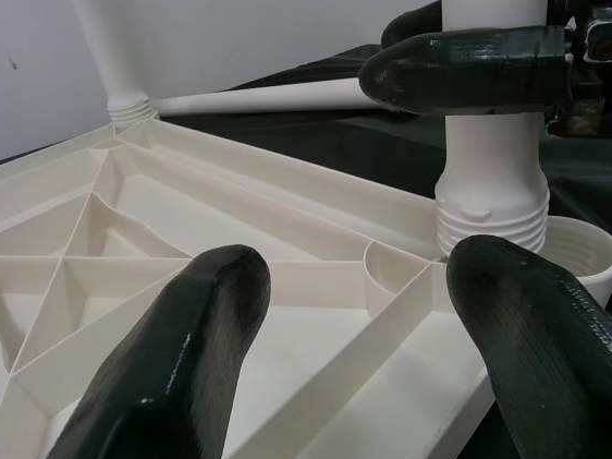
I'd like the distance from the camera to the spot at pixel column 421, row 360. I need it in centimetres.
About 18.4 cm from the camera.
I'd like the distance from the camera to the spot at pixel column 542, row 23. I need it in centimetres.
About 14.0 cm from the camera.
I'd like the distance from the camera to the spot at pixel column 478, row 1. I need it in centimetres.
About 13.9 cm from the camera.
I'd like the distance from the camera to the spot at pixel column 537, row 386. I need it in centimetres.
About 6.6 cm from the camera.
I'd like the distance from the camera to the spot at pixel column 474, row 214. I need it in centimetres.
About 18.7 cm from the camera.
